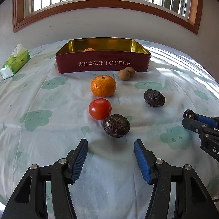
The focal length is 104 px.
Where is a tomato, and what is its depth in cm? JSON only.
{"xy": [99, 109], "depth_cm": 13.3}
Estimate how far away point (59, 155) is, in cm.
11.3
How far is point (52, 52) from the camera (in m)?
0.338
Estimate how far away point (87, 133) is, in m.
0.135
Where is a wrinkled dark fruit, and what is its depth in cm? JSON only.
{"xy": [116, 125], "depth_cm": 11.8}
